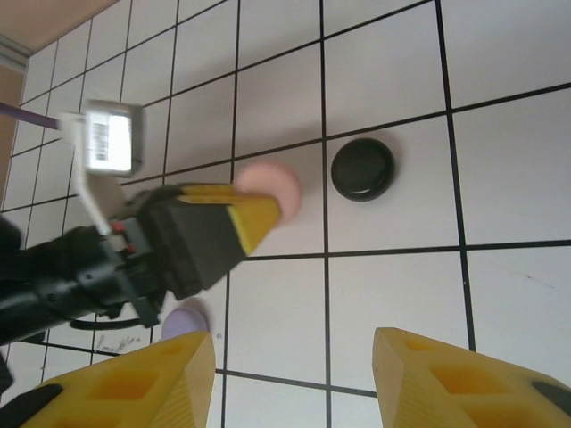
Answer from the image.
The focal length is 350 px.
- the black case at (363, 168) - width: 4.8 cm.
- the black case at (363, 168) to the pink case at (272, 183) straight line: 7.2 cm.
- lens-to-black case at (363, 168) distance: 26.2 cm.
